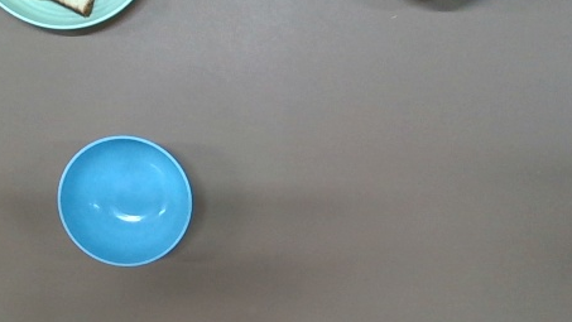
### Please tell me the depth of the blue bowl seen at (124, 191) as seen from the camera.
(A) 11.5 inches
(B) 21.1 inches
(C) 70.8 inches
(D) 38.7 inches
B

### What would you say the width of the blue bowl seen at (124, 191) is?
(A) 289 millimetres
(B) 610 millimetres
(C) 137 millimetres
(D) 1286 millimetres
C

